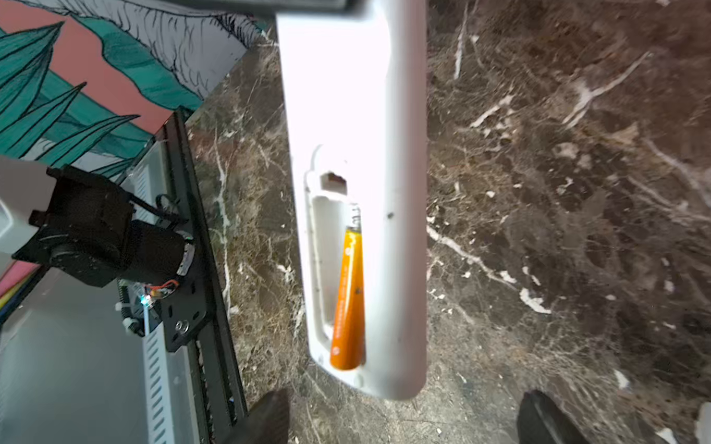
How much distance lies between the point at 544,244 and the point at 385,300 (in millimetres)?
162

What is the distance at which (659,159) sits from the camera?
0.19 m

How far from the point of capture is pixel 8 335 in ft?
2.44

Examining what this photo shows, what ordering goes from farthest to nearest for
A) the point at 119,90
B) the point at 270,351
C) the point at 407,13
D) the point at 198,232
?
the point at 119,90 > the point at 198,232 > the point at 270,351 > the point at 407,13

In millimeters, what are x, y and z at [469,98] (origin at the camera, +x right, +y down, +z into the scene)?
(101, -100, 293)

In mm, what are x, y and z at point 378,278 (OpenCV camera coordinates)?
(8, 16, 107)

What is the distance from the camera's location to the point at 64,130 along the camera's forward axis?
62.2 cm

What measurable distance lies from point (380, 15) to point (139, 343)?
0.50 metres

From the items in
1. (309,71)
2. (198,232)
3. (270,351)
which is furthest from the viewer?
(198,232)

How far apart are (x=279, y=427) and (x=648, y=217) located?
222mm

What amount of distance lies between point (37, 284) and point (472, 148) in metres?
0.85

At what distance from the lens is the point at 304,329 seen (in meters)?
0.32

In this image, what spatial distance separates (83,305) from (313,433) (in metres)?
0.49

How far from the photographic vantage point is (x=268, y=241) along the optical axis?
393 mm

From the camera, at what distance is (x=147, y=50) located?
0.59 metres

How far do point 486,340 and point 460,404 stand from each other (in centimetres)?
4.1

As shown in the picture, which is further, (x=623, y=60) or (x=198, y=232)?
(x=198, y=232)

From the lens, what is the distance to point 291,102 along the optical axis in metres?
0.11

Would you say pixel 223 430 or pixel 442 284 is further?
pixel 223 430

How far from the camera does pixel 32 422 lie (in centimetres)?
56.3

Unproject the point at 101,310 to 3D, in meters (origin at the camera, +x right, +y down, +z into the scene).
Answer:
(-0.357, 0.117, 0.560)

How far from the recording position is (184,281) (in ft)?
1.45

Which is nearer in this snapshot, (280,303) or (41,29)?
(280,303)
